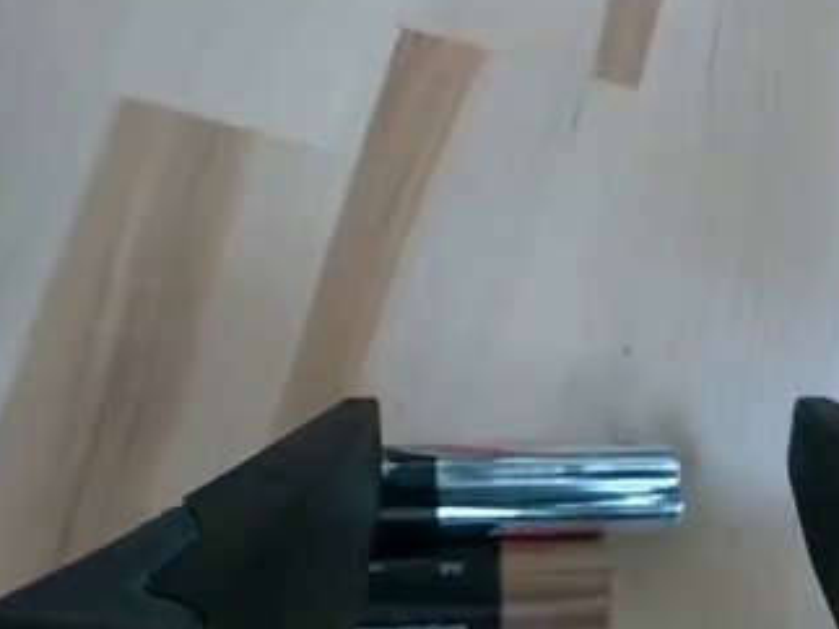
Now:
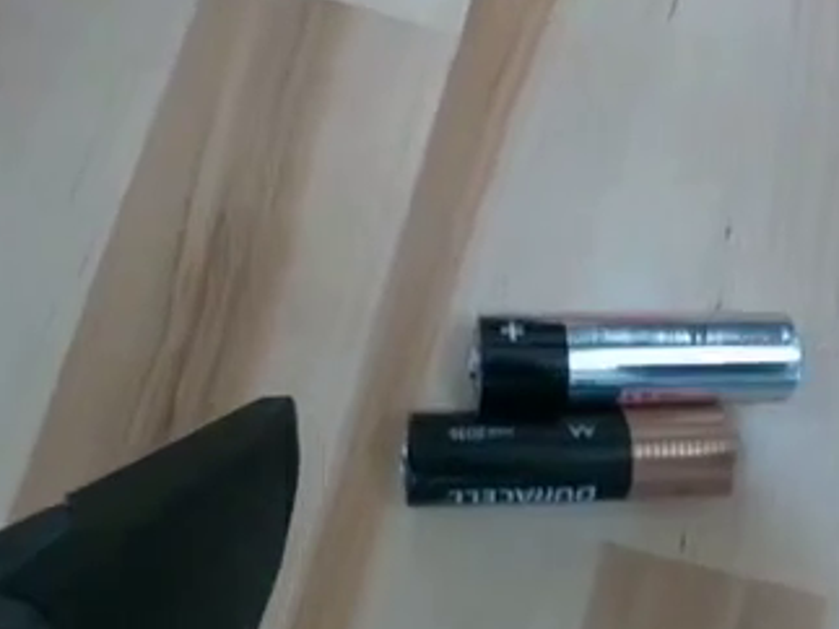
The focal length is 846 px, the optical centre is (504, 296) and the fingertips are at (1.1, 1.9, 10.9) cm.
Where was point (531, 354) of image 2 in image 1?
[399, 488]
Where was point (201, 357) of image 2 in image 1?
[98, 484]
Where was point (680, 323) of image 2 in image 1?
[557, 454]
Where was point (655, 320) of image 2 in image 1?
[533, 451]
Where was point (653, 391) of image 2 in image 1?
[530, 524]
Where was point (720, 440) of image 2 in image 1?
[597, 576]
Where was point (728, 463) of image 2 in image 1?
[604, 600]
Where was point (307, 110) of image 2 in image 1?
[207, 237]
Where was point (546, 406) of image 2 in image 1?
[418, 541]
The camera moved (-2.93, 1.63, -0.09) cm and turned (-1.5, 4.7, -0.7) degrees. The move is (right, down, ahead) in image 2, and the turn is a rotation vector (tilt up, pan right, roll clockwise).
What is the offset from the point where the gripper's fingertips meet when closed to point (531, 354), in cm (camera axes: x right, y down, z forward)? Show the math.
Same point in image 1: (399, 488)
Lens distortion: small
With the camera's turn undone = (399, 488) rotated by (1.5, -4.7, 0.7) degrees = (326, 466)
Shift in x = 326 - 531 = -205 px
Pixels from centre = 326 - 504 = -178 px
Depth = (focal length * move right - pixels from centre * move ahead) / shift = (846 * (-2.93) - (-178) * (-0.09)) / (-205) = (-2478.78 - 16.02) / (-205) = -2494.8 / (-205) = 12.2 cm
Right of the camera = (x - centre x) * depth / focal length = (531 - 504) * 12.2 / 846 = 0.4 cm
Down from the camera = (y - centre y) * depth / focal length = (354 - 296) * 12.2 / 846 = 0.8 cm
Offset = (right, down, depth) - fingertips = (0.4, 0.8, 12.2) - (1.1, 1.9, 10.9) = (-0.7, -1.1, 1.3) cm
Would the fingertips close on that exact spot? no
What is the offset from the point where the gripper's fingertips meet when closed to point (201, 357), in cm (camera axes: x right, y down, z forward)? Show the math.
Same point in image 1: (98, 484)
Lens distortion: small
With the camera's turn undone = (98, 484) rotated by (1.5, -4.7, 0.7) degrees = (9, 463)
Shift in x = 9 - 201 = -192 px
Pixels from centre = 9 - 504 = -495 px
Depth = (focal length * move right - pixels from centre * move ahead) / shift = (846 * (-2.93) - (-495) * (-0.09)) / (-192) = (-2478.78 - 44.55) / (-192) = -2523.33 / (-192) = 13.1 cm
Right of the camera = (x - centre x) * depth / focal length = (201 - 504) * 13.1 / 846 = -4.7 cm
Down from the camera = (y - centre y) * depth / focal length = (357 - 296) * 13.1 / 846 = 0.9 cm
Offset = (right, down, depth) - fingertips = (-4.7, 0.9, 13.1) - (1.1, 1.9, 10.9) = (-5.8, -1.0, 2.2) cm
Would the fingertips close on that exact spot? no
